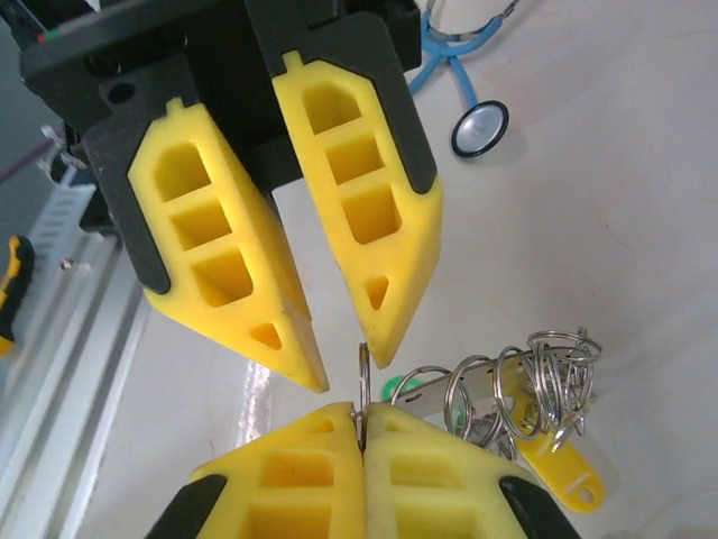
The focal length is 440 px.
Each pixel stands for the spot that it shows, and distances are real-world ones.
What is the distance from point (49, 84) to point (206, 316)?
63mm

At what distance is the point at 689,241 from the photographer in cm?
26.1

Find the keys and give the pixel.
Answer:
(543, 387)

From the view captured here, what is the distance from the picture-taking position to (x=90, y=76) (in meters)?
0.096

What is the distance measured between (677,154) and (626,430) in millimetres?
198

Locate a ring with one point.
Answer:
[364, 372]

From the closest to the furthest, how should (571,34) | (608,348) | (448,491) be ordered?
1. (448,491)
2. (608,348)
3. (571,34)

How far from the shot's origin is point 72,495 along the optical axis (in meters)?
0.237

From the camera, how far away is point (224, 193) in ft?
0.296

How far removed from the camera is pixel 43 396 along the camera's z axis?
0.893ft

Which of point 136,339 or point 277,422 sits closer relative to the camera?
point 277,422

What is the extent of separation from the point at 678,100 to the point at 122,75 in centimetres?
37.6

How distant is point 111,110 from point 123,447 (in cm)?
21.8

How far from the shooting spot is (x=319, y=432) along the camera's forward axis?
78 millimetres

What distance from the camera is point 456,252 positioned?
282 mm

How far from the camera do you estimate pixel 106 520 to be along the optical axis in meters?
0.227

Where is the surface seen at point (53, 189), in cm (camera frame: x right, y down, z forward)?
(-26.2, -6.9, 37.6)

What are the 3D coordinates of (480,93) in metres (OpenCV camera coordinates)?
(0.101, -0.144, 0.359)

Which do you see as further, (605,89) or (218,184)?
(605,89)
